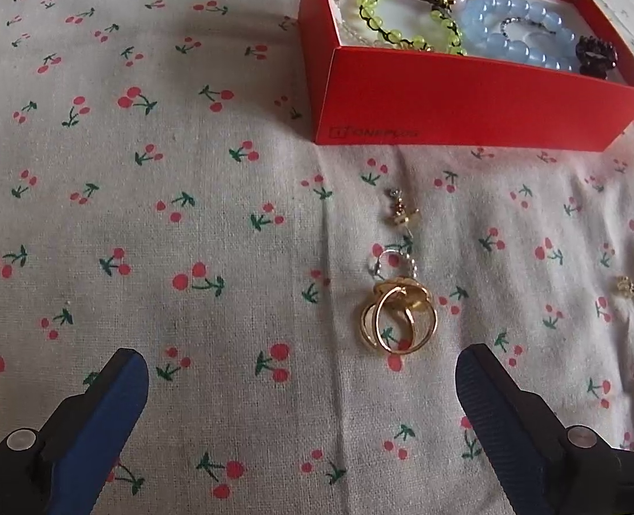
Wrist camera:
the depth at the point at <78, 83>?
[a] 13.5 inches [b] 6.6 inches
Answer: [b]
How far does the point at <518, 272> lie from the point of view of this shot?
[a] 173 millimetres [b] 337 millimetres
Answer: [a]
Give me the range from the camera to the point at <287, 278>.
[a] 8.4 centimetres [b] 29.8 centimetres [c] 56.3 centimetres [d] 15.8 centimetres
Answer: [d]
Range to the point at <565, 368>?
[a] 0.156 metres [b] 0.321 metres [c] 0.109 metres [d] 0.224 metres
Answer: [a]
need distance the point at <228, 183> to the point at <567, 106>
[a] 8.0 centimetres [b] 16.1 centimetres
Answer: [b]
